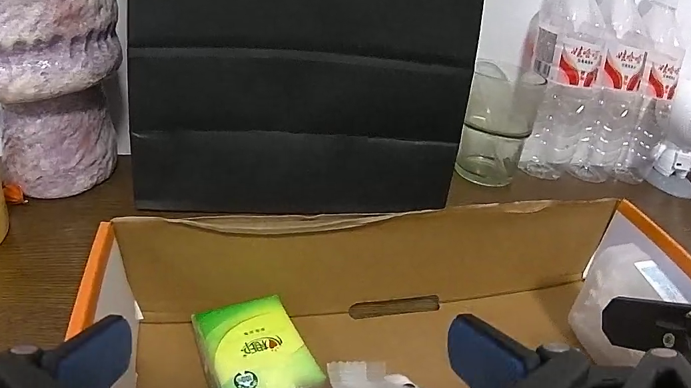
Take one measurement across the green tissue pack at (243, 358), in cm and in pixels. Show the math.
Physical size ~ 5.1 cm
Opposite edges: (204, 368), (304, 343)
Size in the image = sqrt((304 - 204)**2 + (368 - 343)**2) = 103 px
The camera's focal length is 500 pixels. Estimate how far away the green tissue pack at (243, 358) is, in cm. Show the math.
Distance = focal length * physical size / size in the image = 500 * 5.1 / 103 = 24.8 cm
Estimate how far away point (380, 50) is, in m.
0.339
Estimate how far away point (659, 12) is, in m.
0.400
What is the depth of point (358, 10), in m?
0.326
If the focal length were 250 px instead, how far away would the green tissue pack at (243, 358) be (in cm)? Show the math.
Distance = focal length * physical size / size in the image = 250 * 5.1 / 103 = 12.4 cm
